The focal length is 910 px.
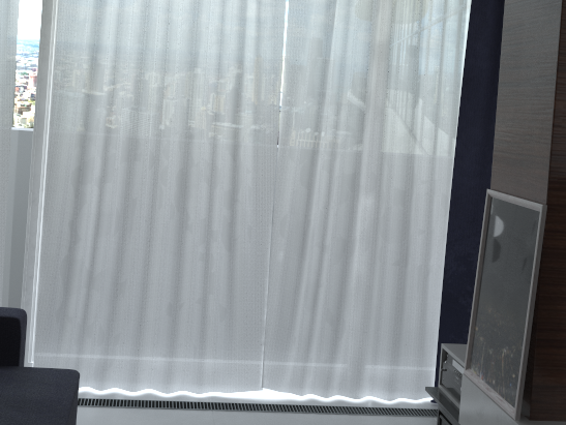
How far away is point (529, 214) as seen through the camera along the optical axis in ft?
10.1

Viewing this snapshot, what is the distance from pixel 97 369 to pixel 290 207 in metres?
1.23

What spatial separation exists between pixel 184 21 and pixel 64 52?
598 mm

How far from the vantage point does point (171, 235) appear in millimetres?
4527

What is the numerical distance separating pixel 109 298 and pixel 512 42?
232 cm

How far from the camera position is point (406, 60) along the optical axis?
4.57 meters

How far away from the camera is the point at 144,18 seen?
14.2 feet

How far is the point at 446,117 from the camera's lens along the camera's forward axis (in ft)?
15.3

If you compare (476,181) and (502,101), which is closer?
(502,101)

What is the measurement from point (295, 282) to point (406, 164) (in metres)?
0.81

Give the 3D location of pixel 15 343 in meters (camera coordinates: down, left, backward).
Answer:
(0.54, 1.12, -3.88)

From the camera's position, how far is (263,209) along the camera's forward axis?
456 centimetres

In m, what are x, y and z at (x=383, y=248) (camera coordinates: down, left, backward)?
(0.18, -0.51, -4.71)

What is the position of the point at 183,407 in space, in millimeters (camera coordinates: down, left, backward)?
(914, 469, -4425)

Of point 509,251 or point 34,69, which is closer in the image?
point 509,251

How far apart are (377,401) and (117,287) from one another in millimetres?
1432

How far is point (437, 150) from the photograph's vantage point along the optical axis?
4651mm

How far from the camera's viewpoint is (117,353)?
4.56m

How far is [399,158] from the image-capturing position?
4626 mm

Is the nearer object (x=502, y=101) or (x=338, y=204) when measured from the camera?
(x=502, y=101)

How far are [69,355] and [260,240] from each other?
3.54ft
